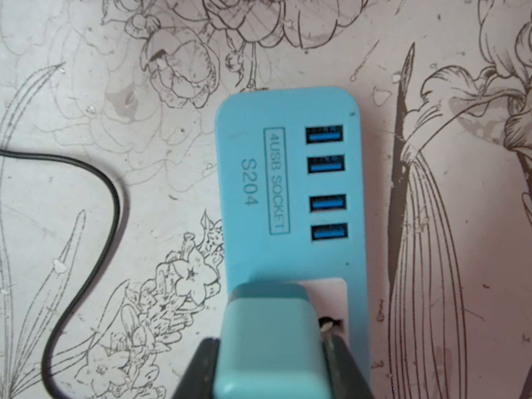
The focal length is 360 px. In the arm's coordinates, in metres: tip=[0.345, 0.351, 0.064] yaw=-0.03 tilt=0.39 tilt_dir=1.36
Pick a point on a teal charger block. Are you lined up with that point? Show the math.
Teal charger block: pixel (270, 398)
Going straight down, the gripper lands at: (272, 360)
Gap right in the image ~ -0.002 m
Gap up in the image ~ 0.006 m (measured parallel to the ground, though from here the point appears below the landing spot)
Image right, in the arm's axes = (cos(yaw), sin(yaw)) = (cos(-0.03), sin(-0.03)) = (1.000, -0.030)
Image up, in the arm's axes = (-sin(yaw), cos(yaw)) = (0.030, 1.000)
Move = gap right * image right + gap up * image up = -0.002 * (1.000, -0.030) + 0.006 * (0.030, 1.000) = (-0.002, 0.006) m
New position = tip + move = (0.345, 0.351) + (-0.002, 0.006) = (0.343, 0.357) m
Length of the move = sqrt((-0.002)**2 + 0.006**2) = 0.006 m
Lined up (within 0.02 m)? 0.006 < 0.02, so yes
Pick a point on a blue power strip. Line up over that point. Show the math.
Blue power strip: pixel (288, 137)
Going straight down, the gripper lands at: (272, 360)
Gap right in the image ~ 0.006 m
Gap up in the image ~ 0.053 m
Image right, in the arm's axes = (cos(yaw), sin(yaw)) = (cos(-0.03), sin(-0.03)) = (1.000, -0.030)
Image up, in the arm's axes = (-sin(yaw), cos(yaw)) = (0.030, 1.000)
Move = gap right * image right + gap up * image up = 0.006 * (1.000, -0.030) + 0.053 * (0.030, 1.000) = (0.008, 0.053) m
New position = tip + move = (0.345, 0.351) + (0.008, 0.053) = (0.353, 0.404) m
Length of the move = sqrt(0.008**2 + 0.053**2) = 0.054 m
Lined up before the move (within 0.02 m)? 0.054 >= 0.02, so no
